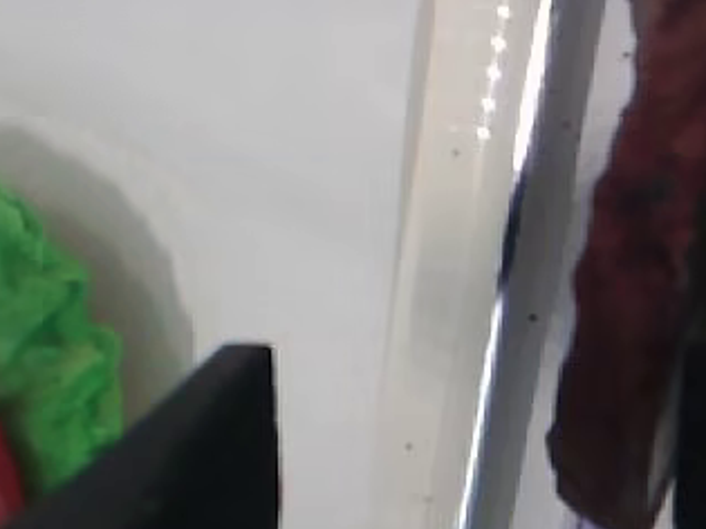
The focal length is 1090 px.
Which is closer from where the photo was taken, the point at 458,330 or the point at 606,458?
the point at 606,458

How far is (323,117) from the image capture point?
0.22 meters

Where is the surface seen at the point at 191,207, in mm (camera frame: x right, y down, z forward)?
(-33, -12, 228)

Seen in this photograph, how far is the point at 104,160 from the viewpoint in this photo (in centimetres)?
23.1

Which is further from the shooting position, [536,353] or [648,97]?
[536,353]

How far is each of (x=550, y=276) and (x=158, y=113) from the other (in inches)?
3.38

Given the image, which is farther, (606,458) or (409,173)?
(409,173)

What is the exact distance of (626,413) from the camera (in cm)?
12.4

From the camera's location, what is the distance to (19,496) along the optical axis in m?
0.22

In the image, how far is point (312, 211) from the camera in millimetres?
222

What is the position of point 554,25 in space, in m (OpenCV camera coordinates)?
(0.038, -0.045, 0.203)

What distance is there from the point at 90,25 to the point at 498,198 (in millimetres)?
89

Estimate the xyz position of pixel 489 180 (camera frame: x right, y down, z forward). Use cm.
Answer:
(2.7, -1.6, 21.2)

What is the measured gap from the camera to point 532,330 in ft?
0.72

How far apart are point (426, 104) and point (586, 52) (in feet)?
0.11

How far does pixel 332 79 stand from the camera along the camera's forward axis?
21.5cm

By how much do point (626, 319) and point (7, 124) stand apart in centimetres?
15.6

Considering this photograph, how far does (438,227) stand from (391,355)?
0.03 metres

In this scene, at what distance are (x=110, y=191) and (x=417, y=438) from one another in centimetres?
8.1

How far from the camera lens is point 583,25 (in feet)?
0.67

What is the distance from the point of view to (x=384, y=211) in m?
0.22
